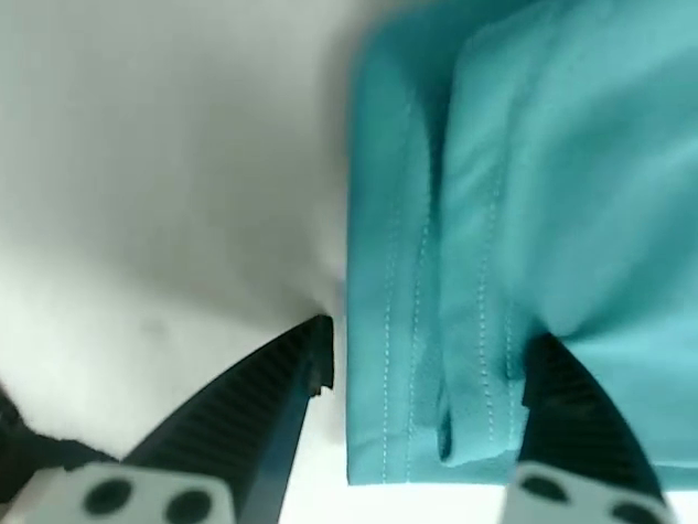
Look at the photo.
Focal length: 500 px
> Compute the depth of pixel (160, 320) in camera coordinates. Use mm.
122
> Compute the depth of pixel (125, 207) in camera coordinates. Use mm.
107
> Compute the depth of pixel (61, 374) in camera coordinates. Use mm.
135
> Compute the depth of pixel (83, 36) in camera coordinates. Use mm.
89
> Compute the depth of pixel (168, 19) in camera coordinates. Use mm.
86
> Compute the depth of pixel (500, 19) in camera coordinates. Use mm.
84
